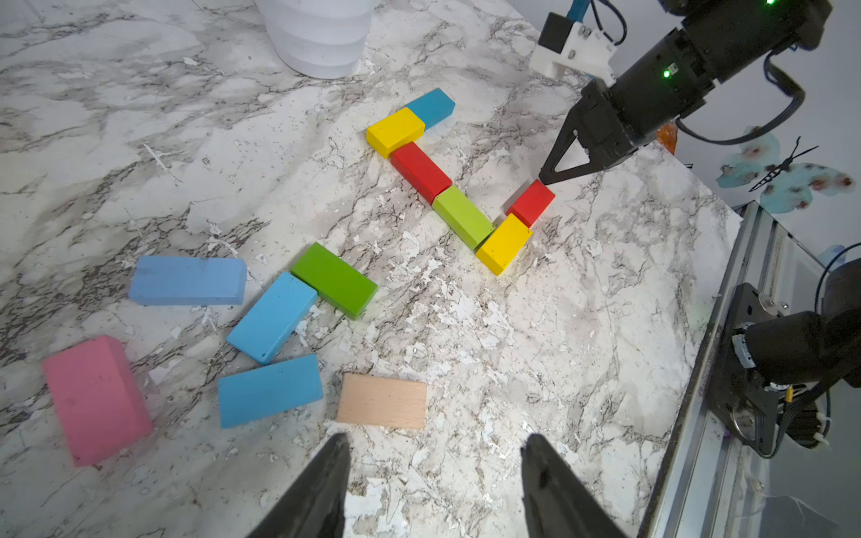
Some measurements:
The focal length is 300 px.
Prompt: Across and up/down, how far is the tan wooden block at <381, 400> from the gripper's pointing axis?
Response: left by 3.6 centimetres, down by 7.9 centimetres

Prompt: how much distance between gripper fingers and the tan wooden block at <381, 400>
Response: about 12.2 centimetres

